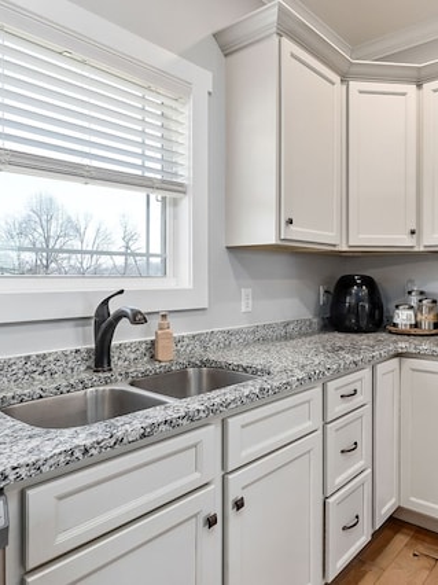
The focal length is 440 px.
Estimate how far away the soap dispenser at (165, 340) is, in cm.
171.3
